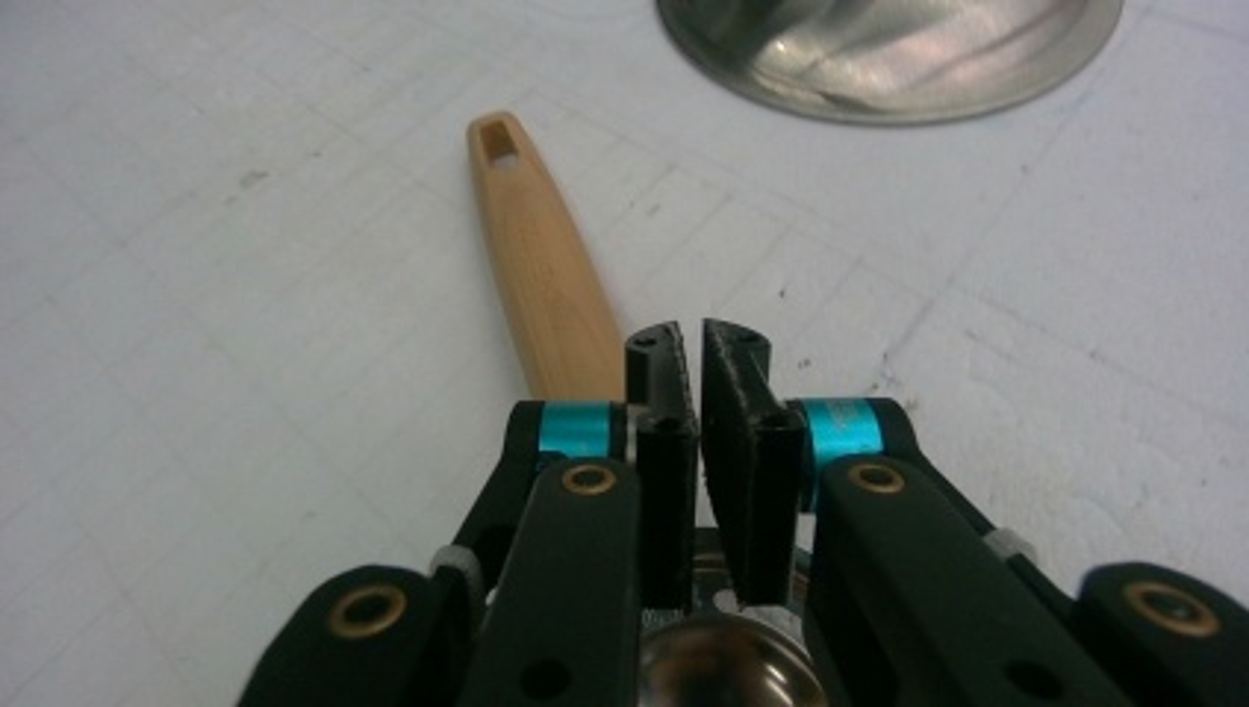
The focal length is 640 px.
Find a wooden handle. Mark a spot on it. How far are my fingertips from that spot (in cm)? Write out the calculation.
Where the fingertips would meet: pixel (674, 390), depth ~ 11.2 cm
Wooden handle: pixel (567, 334), depth ~ 12.8 cm
Forward = object depth - fingertip depth = 12.8 - 11.2 = 1.6 cm
Right of the fingertips ~ -2.0 cm
Down from the fingertips ~ -1.0 cm
Straight-line distance = sqrt(forward**2 + right**2 + down**2) = sqrt(1.6**2 + (-2.0)**2 + (-1.0)**2) = 2.7 cm
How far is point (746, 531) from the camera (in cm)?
7.6
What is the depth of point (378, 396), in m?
0.15
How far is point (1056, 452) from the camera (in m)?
0.13
